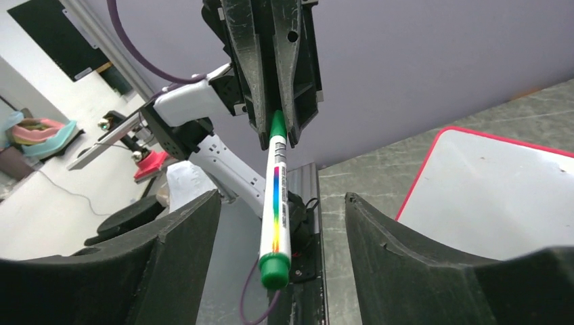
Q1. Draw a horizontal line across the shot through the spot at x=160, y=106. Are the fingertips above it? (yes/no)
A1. no

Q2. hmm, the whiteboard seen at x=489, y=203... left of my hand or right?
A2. right

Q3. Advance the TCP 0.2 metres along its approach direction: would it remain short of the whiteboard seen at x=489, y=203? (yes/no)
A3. no

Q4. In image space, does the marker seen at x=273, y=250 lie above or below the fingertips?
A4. below

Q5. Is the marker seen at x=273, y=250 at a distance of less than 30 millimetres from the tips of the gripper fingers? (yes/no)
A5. no

